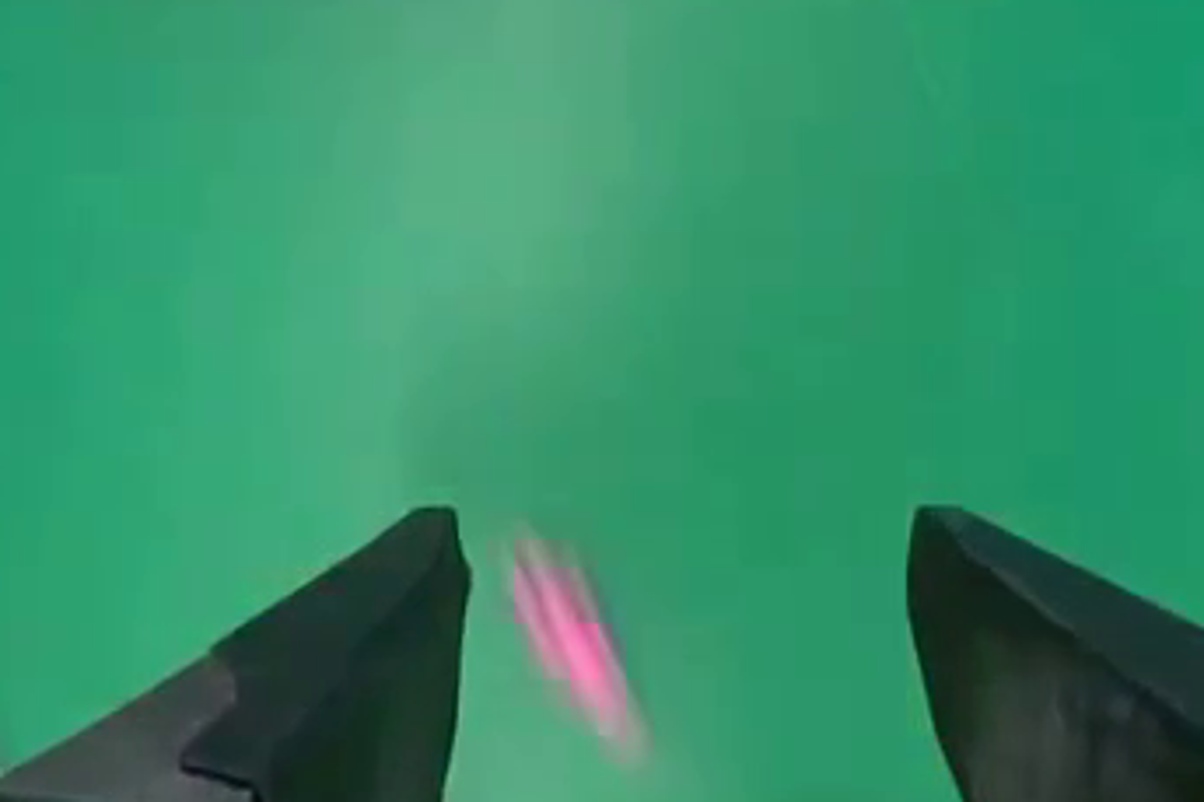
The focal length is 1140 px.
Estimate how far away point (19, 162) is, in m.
0.269
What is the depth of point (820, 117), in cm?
25.8
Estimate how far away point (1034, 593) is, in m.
0.085
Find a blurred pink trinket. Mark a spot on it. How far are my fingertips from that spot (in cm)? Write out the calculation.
Where the fingertips would meet: pixel (686, 565), depth ~ 11.0 cm
Blurred pink trinket: pixel (572, 646), depth ~ 25.8 cm
Ahead = object depth - fingertip depth = 25.8 - 11.0 = 14.8 cm
Right of the fingertips ~ -1.2 cm
Down from the fingertips ~ 4.4 cm
Distance = sqrt(ahead**2 + right**2 + down**2) = sqrt(14.8**2 + (-1.2)**2 + 4.4**2) = 15.5 cm
